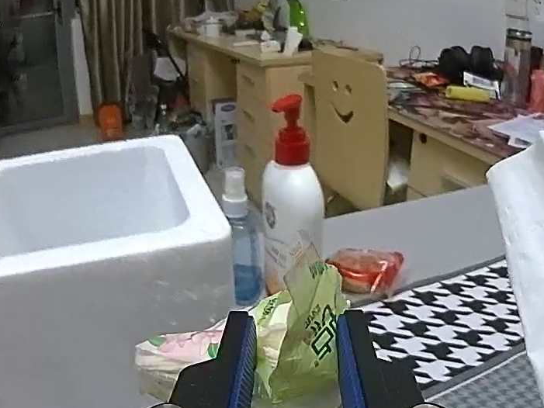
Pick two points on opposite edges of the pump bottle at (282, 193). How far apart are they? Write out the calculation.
Actual span ≈ 5.0 cm
Edge pixels: (261, 193), (322, 193)
Apparent span = 322 - 261 = 61 px
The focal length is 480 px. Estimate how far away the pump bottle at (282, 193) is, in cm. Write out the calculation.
Depth = focal length · actual span / apparent span = 480 · 5.0 / 61 = 39.3 cm
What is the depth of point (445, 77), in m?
1.394
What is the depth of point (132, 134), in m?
3.248
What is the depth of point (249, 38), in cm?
244.7
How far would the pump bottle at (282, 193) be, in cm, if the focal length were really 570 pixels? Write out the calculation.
Depth = focal length · actual span / apparent span = 570 · 5.0 / 61 = 46.7 cm
